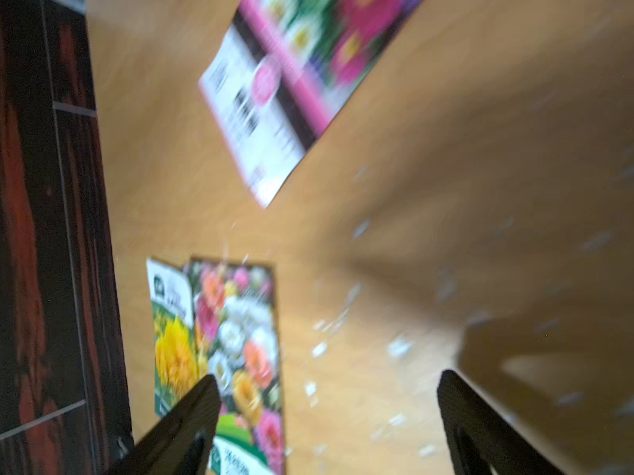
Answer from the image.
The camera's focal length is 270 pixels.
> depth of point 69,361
About 0.438 m.
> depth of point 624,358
About 0.075 m.
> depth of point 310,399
About 0.159 m.
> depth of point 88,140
About 0.474 m.
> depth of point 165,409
About 0.078 m.
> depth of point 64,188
About 0.446 m.
